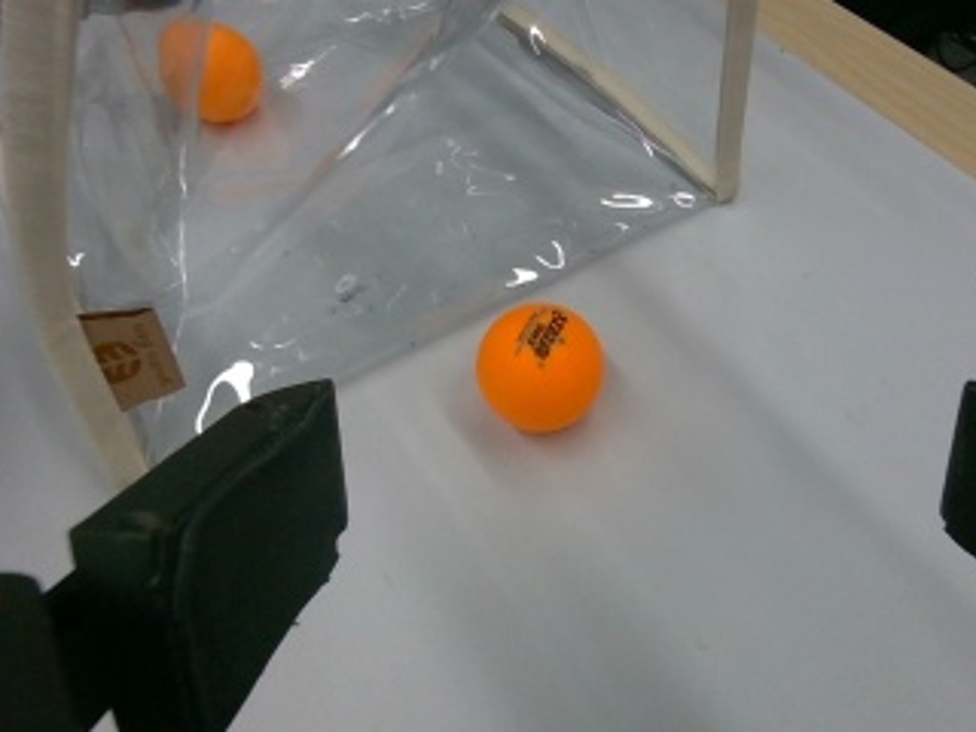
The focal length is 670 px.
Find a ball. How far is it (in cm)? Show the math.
Location: (544, 367)
Endpoints: (541, 303), (541, 434)
Size in pixels = 434 − 303 = 131 px
Physical size ≈ 4.0 cm
Depth = focal length × physical size / size in pixels = 670 × 4.0 / 131 = 20.5 cm
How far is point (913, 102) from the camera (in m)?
0.366
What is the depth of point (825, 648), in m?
0.185
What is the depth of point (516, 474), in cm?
21.0
